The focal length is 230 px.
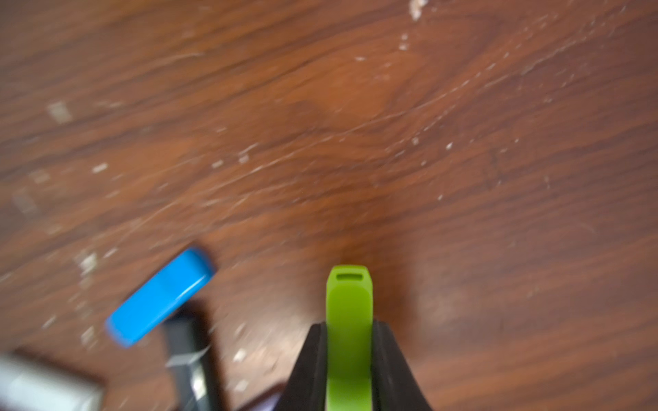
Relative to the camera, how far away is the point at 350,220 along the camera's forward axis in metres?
0.106

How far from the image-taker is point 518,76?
3.81 inches

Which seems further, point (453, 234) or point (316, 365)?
point (453, 234)

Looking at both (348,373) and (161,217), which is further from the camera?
(161,217)

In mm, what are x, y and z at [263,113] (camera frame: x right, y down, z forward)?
(-33, -40, 105)

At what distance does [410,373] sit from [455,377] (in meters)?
0.062

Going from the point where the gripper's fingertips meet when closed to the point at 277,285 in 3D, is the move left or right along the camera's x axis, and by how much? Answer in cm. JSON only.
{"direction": "left", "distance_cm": 3.3}

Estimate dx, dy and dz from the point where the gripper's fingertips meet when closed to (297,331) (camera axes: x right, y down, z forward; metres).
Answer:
(-0.024, 0.005, 0.017)

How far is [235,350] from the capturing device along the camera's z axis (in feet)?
0.376

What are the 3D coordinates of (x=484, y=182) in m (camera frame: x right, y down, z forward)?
(0.065, -0.010, 0.101)

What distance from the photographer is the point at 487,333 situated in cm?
10.6

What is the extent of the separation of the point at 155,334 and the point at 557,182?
20.1cm

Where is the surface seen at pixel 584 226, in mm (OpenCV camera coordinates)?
(107, 8, 100)

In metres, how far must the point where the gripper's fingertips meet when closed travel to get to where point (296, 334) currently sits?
0.031

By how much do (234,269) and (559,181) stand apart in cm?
15.1

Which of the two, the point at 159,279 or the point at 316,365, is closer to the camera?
the point at 316,365

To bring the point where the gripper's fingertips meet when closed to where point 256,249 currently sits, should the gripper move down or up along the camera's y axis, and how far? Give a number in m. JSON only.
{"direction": "up", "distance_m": 0.032}

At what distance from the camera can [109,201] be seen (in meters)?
0.113

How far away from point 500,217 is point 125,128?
177mm

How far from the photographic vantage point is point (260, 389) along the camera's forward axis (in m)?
0.115

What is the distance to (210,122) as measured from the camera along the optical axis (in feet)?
0.351

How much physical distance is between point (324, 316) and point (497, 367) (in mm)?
83

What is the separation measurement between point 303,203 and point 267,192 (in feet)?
0.057

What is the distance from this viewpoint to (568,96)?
96 millimetres

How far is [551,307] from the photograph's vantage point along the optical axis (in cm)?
10.3
